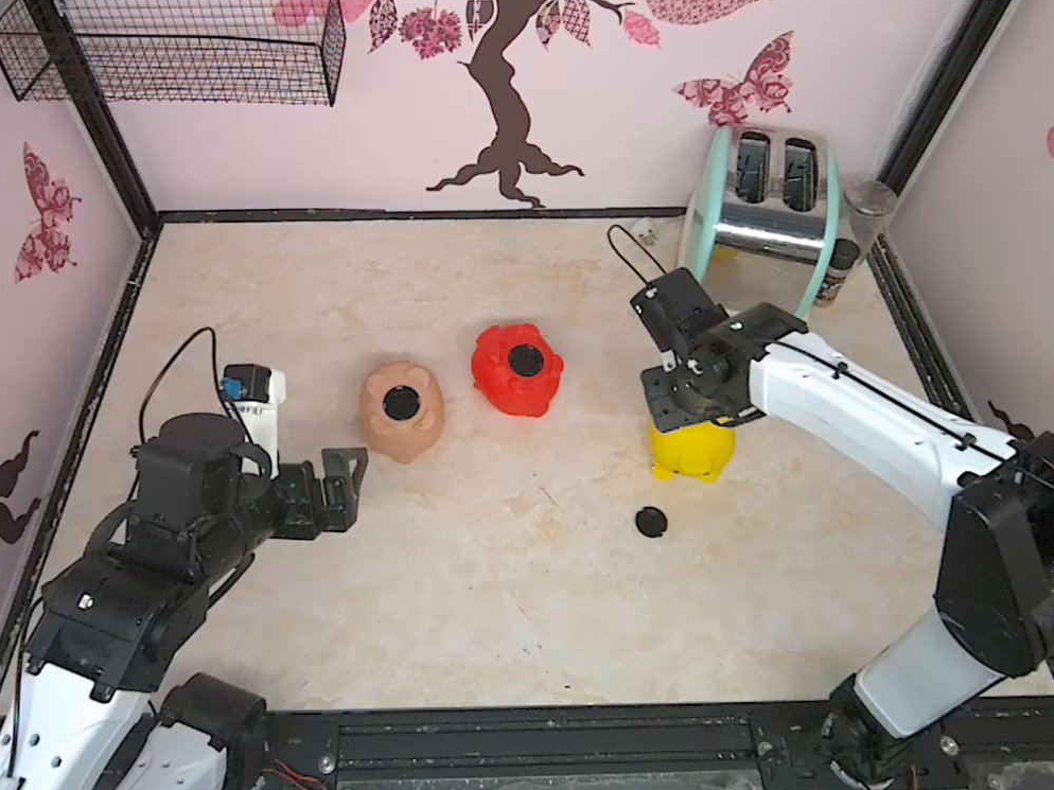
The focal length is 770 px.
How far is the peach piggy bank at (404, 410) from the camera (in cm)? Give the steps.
Endpoints: (404, 358), (404, 462)
True size ≈ 12.9 cm
Apparent size = 462 - 358 = 104 px
Depth = focal length · true size / apparent size = 770 · 12.9 / 104 = 95.5 cm
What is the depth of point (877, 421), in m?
0.527
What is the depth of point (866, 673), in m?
0.645
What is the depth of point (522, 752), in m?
0.767
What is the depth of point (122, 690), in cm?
45.1
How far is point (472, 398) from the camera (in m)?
1.004
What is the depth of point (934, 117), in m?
1.109
